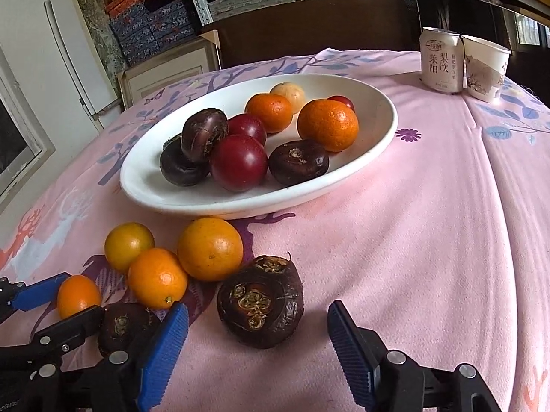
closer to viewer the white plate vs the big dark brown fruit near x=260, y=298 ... the big dark brown fruit
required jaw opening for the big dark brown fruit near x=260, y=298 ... 4.0 centimeters
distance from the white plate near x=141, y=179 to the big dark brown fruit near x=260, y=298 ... 16.6 centimeters
